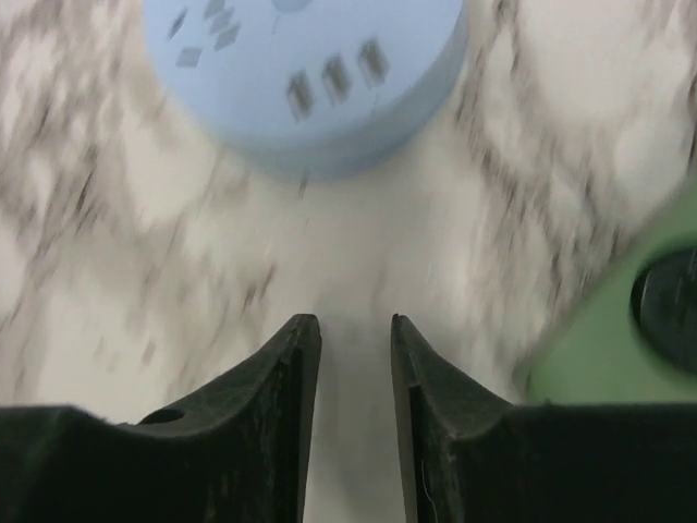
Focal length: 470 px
Is point <22, 335> less than 10 centimetres out from the lens? (yes/no)
No.
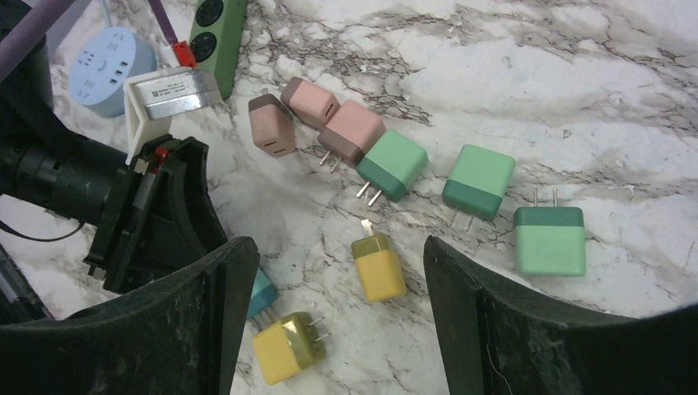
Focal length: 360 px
Is point <267, 25> less than 20 centimetres out from the lens? (yes/no)
No.
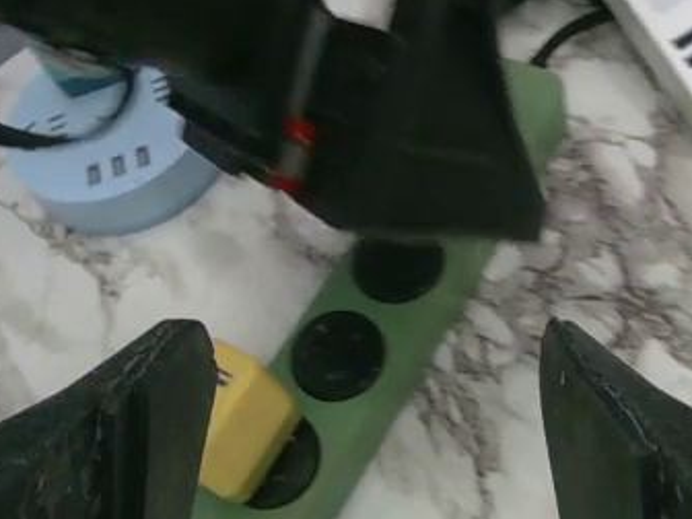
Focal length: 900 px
Is point <458, 474> less than 70 centimetres out from the lens? (yes/no)
Yes.
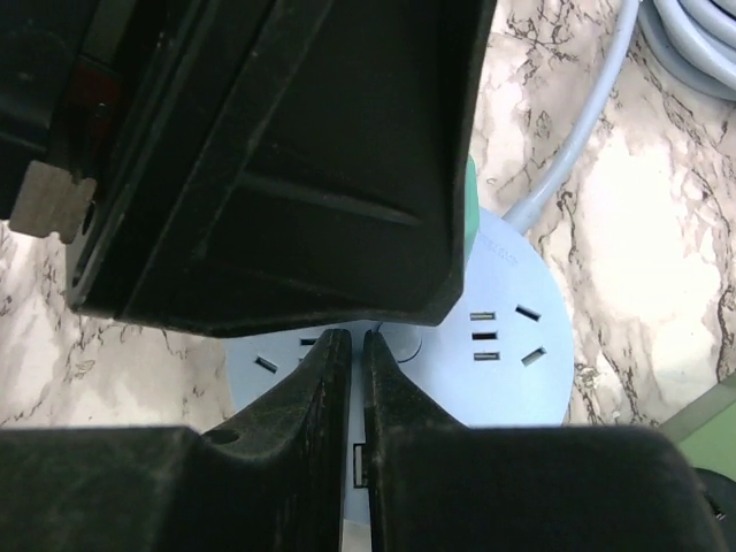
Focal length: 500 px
Is point <237, 382> less than 9 centimetres out from the lens? (yes/no)
No.
